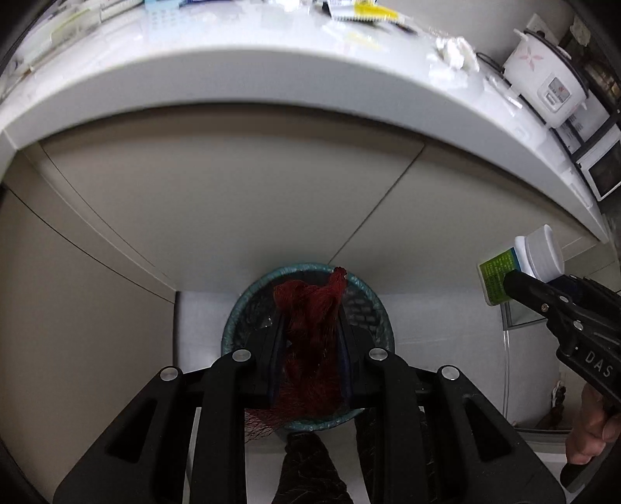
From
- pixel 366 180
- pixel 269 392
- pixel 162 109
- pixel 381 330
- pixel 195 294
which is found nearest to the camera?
pixel 269 392

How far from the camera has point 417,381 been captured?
0.065 meters

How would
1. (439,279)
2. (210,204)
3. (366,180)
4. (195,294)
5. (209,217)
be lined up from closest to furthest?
(366,180) < (210,204) < (209,217) < (439,279) < (195,294)

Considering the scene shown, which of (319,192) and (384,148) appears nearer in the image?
(384,148)

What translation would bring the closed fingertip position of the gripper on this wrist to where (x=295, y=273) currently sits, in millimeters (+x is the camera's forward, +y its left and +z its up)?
(259, 21, 3)

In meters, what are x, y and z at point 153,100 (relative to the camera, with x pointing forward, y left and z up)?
(0.102, 0.097, 0.096)

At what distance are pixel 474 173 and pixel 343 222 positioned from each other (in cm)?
17.9

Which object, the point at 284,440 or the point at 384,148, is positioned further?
the point at 284,440

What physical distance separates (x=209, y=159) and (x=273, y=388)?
19.3 centimetres

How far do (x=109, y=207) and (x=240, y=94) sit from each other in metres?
0.254

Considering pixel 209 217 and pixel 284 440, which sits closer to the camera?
pixel 209 217

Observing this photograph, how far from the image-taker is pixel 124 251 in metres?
0.372

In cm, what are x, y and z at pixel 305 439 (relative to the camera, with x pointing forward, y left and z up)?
(58.8, 0.7, -58.7)

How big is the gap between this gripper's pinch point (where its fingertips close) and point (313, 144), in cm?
13.6

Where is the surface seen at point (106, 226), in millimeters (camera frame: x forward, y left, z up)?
(277, 318, 43)

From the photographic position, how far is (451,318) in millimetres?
948

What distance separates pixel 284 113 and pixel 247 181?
89 millimetres

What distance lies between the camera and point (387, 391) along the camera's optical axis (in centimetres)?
5.7

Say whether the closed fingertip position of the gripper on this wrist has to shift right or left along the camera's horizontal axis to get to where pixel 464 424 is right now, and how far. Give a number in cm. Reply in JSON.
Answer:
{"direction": "right", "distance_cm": 4.2}

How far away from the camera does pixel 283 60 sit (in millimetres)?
95

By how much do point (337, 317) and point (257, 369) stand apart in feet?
0.143

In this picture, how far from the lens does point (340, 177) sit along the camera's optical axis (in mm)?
225

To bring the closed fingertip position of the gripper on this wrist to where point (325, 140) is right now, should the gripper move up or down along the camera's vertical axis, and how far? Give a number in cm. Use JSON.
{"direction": "up", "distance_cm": 12.7}

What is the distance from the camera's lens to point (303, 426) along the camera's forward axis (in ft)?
0.975

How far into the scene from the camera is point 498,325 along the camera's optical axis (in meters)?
1.008

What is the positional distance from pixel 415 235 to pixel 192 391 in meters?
0.369

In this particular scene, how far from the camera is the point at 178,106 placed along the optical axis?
0.126 m
